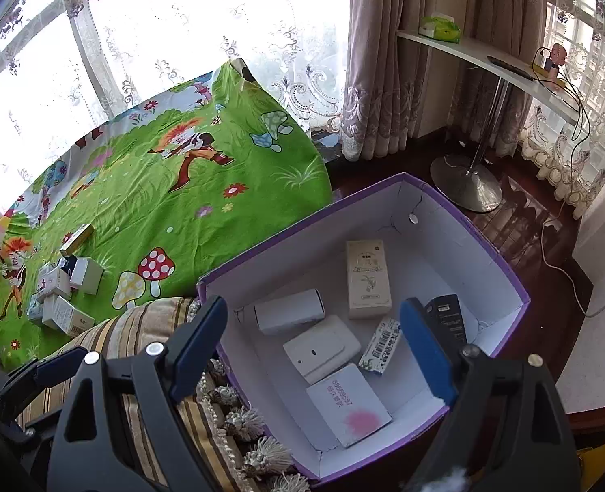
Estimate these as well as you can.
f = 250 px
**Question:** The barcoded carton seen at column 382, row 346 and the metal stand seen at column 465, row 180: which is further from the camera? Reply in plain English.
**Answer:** Comparing the metal stand seen at column 465, row 180 and the barcoded carton seen at column 382, row 346, the more distant object is the metal stand.

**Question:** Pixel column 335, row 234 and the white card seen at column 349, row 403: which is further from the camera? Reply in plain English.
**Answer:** Comparing the white card seen at column 349, row 403 and pixel column 335, row 234, the more distant object is pixel column 335, row 234.

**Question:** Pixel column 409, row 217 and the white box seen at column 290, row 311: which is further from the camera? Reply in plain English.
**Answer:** Comparing the white box seen at column 290, row 311 and pixel column 409, row 217, the more distant object is pixel column 409, row 217.

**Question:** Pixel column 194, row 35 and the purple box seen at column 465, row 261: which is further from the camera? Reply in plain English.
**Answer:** Comparing the purple box seen at column 465, row 261 and pixel column 194, row 35, the more distant object is pixel column 194, row 35.

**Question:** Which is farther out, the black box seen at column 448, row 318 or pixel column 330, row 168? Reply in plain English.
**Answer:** Comparing the black box seen at column 448, row 318 with pixel column 330, row 168, the object at greater depth is pixel column 330, row 168.

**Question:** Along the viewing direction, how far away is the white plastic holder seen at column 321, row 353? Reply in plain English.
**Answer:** The camera is separated from the white plastic holder seen at column 321, row 353 by 28.6 centimetres.

